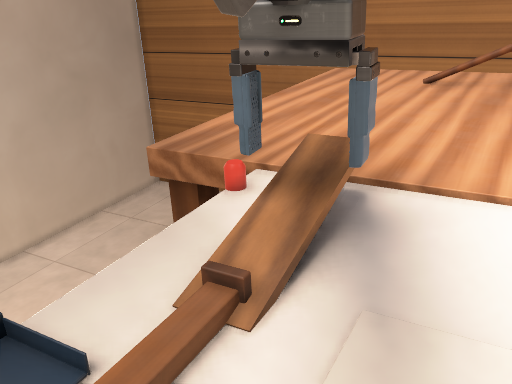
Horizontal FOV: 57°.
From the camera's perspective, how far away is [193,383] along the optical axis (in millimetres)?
296

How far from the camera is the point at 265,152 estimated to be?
2.279 ft

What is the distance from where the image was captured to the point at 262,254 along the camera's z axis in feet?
1.316

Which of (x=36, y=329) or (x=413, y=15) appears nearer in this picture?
(x=36, y=329)

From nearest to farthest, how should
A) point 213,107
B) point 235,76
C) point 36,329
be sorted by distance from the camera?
point 36,329 → point 235,76 → point 213,107

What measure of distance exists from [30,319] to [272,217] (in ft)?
0.715

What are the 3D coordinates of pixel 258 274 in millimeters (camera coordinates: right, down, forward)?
(2, 67, 382)

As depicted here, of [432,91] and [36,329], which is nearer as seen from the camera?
[36,329]

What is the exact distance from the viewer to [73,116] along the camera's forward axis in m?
2.135

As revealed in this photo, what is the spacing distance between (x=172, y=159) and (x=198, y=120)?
174.6 centimetres

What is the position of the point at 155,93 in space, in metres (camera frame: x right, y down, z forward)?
(-0.537, -0.526, 2.514)

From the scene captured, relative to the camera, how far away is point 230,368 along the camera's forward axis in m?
0.307

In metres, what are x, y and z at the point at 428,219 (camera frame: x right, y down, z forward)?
(0.181, 0.029, 0.492)

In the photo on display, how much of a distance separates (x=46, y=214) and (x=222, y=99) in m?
0.974

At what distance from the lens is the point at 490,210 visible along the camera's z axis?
0.505m

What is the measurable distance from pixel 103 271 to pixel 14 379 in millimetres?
134

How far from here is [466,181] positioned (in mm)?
557

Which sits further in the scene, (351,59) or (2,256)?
(2,256)

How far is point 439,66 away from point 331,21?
5.292 ft

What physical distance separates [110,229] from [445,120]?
1710 millimetres

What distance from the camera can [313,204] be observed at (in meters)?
0.447

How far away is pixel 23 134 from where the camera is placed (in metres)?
1.931

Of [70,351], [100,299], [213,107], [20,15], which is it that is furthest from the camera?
[213,107]
